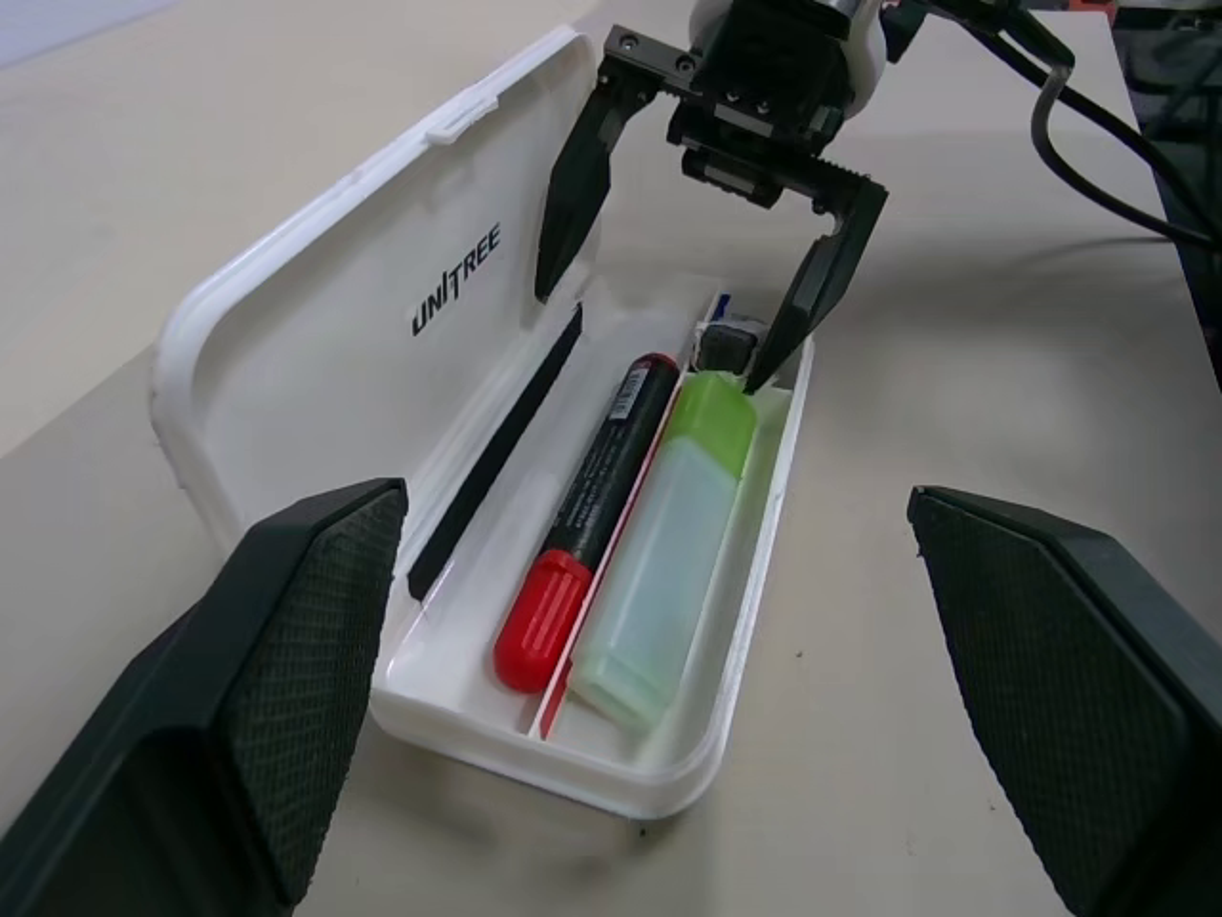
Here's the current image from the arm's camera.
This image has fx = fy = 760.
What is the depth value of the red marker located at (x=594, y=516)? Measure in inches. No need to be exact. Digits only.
8
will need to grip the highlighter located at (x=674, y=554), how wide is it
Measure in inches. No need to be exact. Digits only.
1
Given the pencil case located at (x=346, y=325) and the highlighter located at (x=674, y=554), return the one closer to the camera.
pencil case
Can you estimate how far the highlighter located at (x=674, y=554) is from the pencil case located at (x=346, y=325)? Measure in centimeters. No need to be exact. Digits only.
10
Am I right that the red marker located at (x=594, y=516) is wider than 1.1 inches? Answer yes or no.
No.
